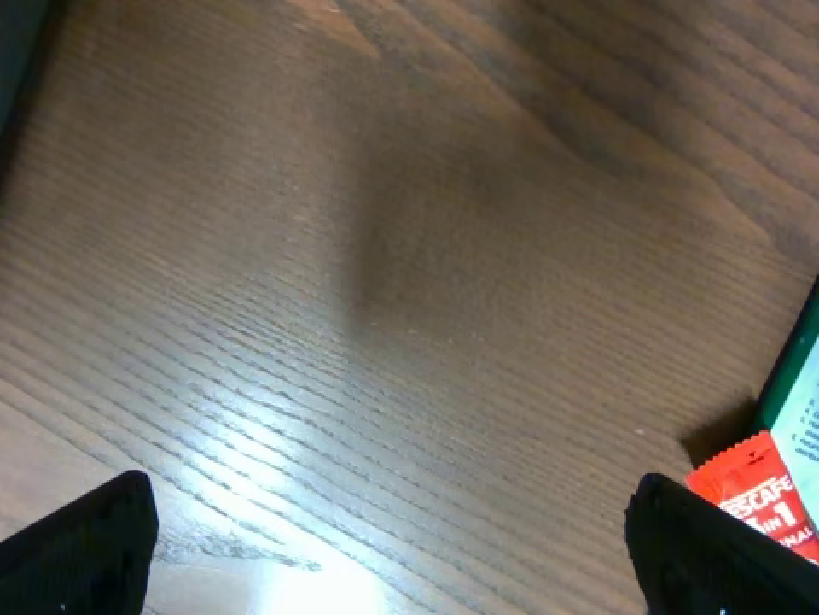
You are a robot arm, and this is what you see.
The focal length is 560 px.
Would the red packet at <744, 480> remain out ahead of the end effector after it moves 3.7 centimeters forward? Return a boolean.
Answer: true
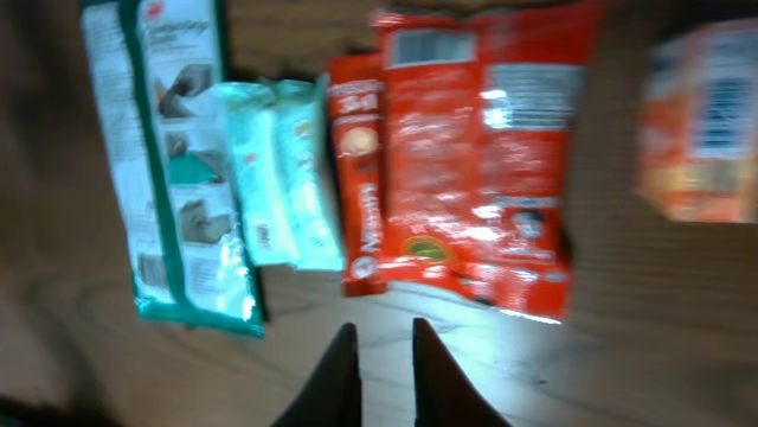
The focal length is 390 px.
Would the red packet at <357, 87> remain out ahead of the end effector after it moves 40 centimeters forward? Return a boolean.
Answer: false
